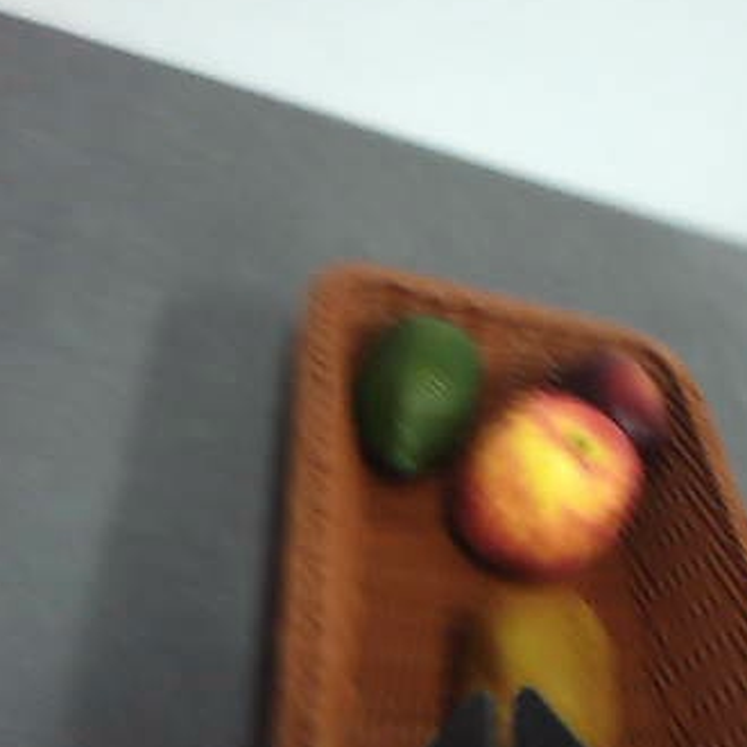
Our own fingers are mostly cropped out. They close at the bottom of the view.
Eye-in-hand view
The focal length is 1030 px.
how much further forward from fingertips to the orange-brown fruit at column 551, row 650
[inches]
~7.8 inches
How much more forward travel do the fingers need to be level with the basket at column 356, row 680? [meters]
~0.214 meters
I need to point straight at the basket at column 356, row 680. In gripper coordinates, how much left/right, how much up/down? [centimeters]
left 5.5 centimeters; down 12.7 centimeters
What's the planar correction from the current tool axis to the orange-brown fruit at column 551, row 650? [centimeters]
right 1.4 centimeters; down 10.6 centimeters
